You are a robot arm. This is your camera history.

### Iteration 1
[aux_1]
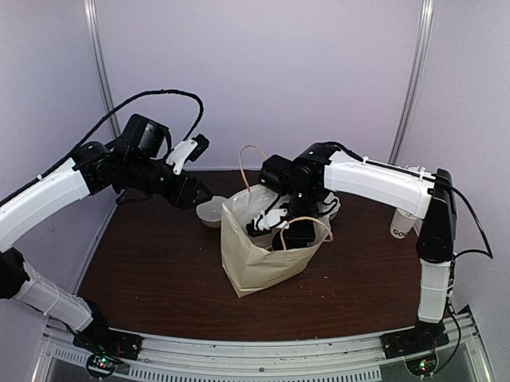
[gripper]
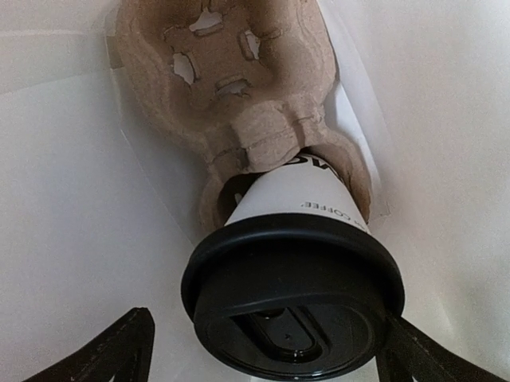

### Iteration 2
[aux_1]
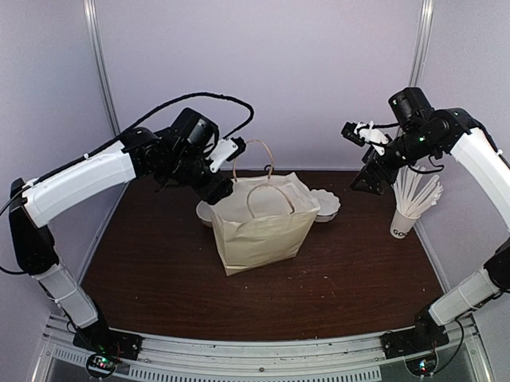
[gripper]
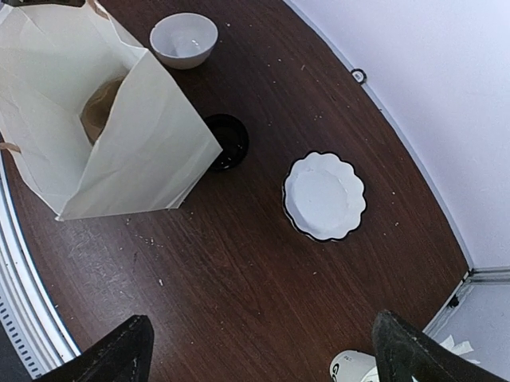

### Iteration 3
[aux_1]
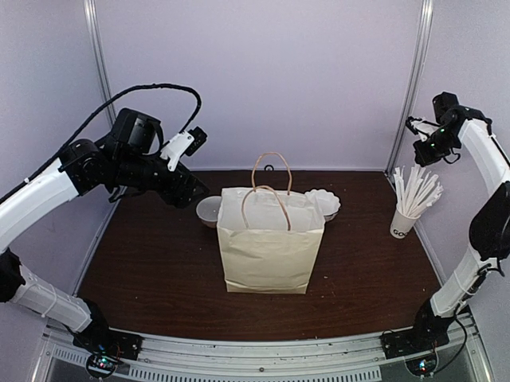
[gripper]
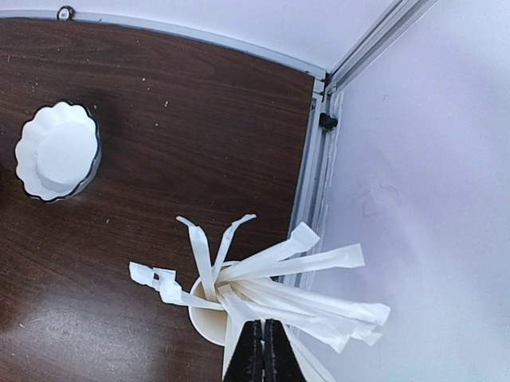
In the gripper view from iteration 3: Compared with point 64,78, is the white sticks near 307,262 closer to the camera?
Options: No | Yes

Yes

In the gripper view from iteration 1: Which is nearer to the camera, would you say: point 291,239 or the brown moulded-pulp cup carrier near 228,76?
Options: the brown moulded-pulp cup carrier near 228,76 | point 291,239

point 291,239

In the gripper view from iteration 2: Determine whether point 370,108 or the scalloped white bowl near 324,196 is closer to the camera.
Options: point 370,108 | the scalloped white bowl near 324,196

the scalloped white bowl near 324,196

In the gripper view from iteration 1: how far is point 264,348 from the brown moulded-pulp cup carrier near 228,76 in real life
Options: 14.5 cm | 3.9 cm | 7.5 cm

14.5 cm

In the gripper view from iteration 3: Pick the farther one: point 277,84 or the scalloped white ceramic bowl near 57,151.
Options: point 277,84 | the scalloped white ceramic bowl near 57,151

point 277,84

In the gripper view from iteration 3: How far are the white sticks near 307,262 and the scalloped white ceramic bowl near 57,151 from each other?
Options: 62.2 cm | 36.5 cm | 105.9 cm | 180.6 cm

36.5 cm

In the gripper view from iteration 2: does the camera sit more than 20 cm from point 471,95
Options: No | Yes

Yes

